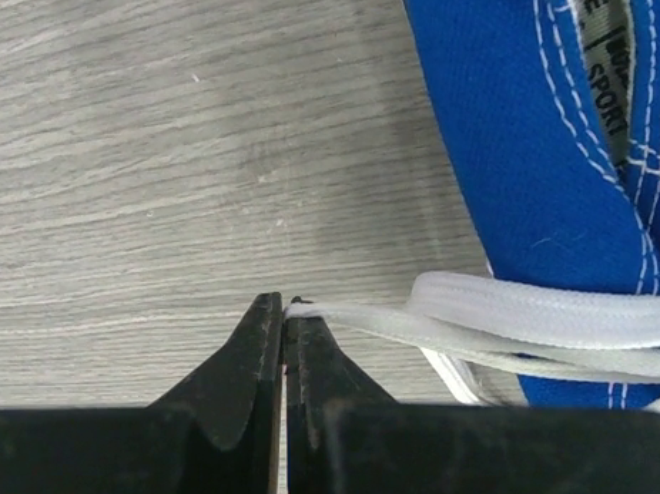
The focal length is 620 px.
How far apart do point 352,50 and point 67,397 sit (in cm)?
15.6

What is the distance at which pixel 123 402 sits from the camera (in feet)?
0.685

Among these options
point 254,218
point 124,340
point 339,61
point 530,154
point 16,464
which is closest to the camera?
point 16,464

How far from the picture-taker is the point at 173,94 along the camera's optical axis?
158 millimetres

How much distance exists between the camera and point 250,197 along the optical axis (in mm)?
167

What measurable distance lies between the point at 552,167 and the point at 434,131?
0.043 m

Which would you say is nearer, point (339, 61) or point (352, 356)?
point (339, 61)

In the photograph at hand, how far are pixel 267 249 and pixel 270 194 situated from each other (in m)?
0.017

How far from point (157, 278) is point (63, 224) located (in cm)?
3.3

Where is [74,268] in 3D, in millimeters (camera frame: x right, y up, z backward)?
(-80, -7, -188)

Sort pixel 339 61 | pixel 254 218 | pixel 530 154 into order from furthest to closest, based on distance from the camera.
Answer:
pixel 254 218
pixel 339 61
pixel 530 154

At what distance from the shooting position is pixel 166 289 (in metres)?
0.185

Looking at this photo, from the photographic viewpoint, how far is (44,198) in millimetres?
179

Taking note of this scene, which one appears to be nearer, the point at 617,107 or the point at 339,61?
the point at 617,107

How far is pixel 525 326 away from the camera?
0.114 meters

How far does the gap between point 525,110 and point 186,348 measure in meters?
0.129

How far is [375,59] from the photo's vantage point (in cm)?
14.5

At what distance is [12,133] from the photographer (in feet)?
0.562

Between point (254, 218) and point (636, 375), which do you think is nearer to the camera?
point (636, 375)

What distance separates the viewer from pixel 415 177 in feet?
0.511

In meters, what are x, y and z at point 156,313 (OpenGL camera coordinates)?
(-0.055, -0.021, -0.190)

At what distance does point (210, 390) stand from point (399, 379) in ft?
0.335

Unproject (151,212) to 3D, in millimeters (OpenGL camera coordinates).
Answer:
(-51, 10, -174)
